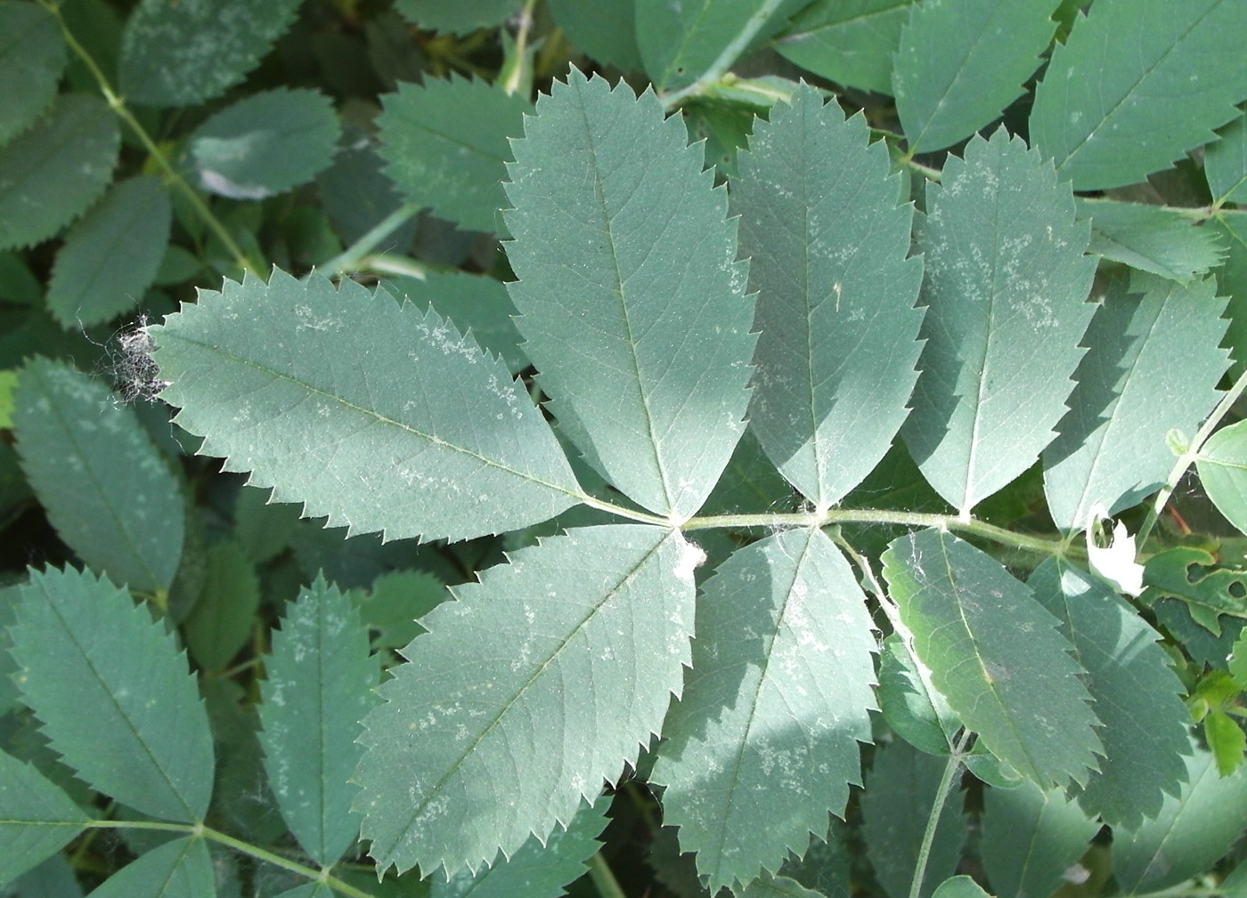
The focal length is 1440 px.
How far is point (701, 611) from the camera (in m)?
0.125
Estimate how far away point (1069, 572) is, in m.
0.131
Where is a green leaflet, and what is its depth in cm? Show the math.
Location: (630, 290)
Edges: (574, 70), (682, 514)
Size in pixels = sqrt((682 - 574)^2 + (514 - 70)^2) = 457 px
True size ≈ 3.9 cm
Depth = focal length * true size / size in pixels = 1440 * 3.9 / 457 = 12.3 cm
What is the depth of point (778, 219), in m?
0.125
